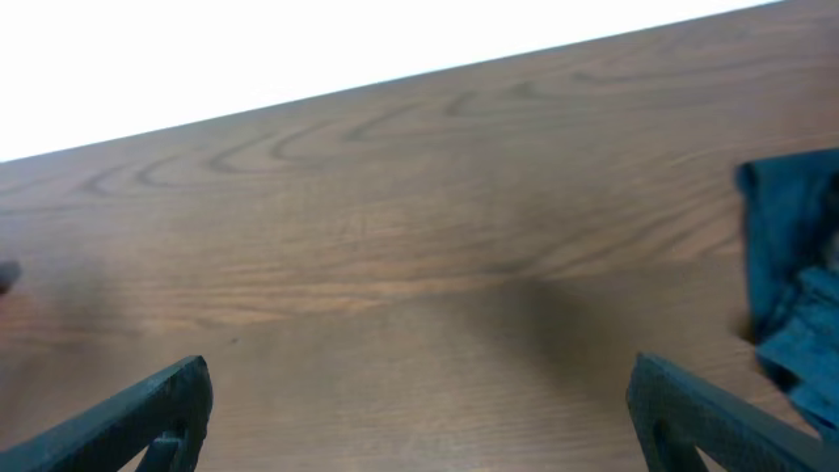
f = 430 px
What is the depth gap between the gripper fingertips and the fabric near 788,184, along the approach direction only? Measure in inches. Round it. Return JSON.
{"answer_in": 11}
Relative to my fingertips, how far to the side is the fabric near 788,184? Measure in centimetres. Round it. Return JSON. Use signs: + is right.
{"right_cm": 33}
